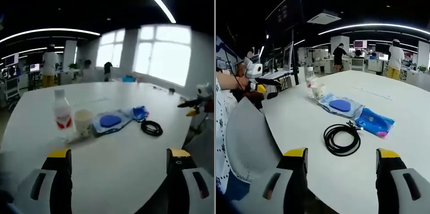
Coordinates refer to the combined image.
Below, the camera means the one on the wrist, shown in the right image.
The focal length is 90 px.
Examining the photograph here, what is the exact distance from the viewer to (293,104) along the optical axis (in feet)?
1.714

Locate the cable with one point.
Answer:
(342, 139)

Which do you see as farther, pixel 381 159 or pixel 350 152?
pixel 350 152

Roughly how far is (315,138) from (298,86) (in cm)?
60.2

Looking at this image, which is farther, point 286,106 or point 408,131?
point 286,106

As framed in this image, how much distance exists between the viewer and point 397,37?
9.760ft

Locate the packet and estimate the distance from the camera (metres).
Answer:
(374, 121), 0.297 metres

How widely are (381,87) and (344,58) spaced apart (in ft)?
11.535

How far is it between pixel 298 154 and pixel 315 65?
17.479 feet

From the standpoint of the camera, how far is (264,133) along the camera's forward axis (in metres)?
0.330

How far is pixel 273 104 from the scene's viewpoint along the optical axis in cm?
56.0

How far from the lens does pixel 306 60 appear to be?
17.234 feet

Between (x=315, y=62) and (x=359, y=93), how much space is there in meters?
4.981

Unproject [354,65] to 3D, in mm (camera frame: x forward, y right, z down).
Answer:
(2807, 986, -1394)

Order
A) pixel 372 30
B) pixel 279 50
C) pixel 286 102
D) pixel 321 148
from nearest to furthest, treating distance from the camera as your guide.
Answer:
pixel 321 148, pixel 286 102, pixel 372 30, pixel 279 50

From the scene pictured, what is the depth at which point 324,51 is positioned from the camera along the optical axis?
5.146 m

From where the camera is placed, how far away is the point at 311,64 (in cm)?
498.1

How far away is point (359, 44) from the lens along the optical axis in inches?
113.84

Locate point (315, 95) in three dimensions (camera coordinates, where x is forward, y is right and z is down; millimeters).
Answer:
(496, -40, -60)
